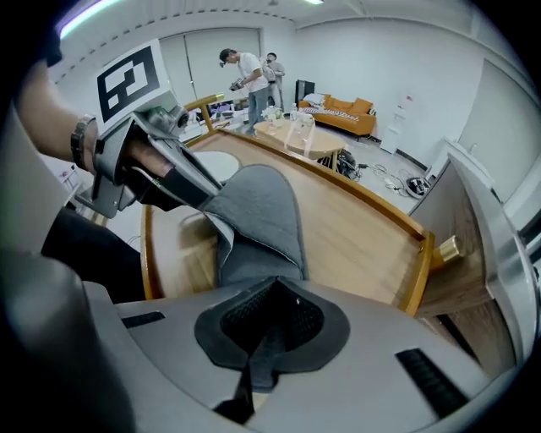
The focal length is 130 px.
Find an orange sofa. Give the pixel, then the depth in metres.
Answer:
(342, 110), 2.07 m
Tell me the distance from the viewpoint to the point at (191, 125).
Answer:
2.28 m.
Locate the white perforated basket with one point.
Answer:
White perforated basket not found.
